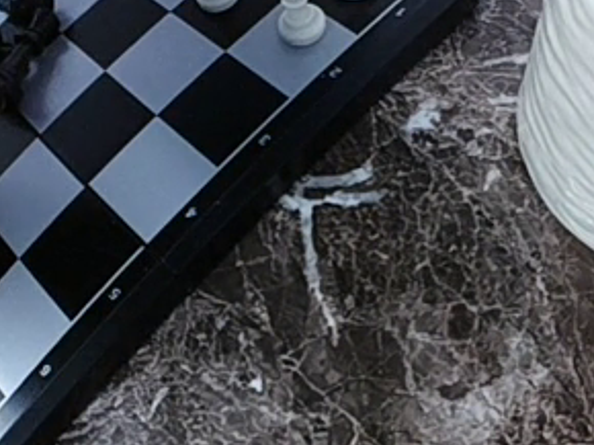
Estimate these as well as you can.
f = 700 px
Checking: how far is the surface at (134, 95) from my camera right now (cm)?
23.4 cm.

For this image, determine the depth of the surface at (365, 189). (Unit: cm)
22.1 cm.

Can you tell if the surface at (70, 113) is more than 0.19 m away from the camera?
Yes.

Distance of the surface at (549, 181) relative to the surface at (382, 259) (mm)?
55 mm.

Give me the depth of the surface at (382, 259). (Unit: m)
0.210 m.

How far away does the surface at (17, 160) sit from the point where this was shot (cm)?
23.4 cm.

